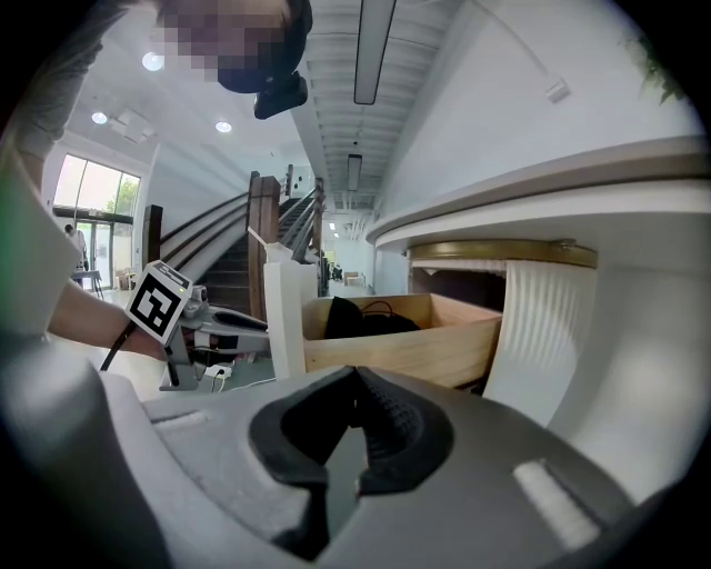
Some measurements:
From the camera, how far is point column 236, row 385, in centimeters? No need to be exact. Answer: Approx. 79cm
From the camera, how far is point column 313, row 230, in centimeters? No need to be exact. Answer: Approx. 291cm
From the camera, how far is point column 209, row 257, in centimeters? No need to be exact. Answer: Approx. 190cm
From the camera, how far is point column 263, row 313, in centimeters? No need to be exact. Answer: Approx. 108cm
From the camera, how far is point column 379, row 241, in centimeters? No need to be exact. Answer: Approx. 29cm
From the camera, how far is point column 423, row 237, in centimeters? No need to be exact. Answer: Approx. 19cm
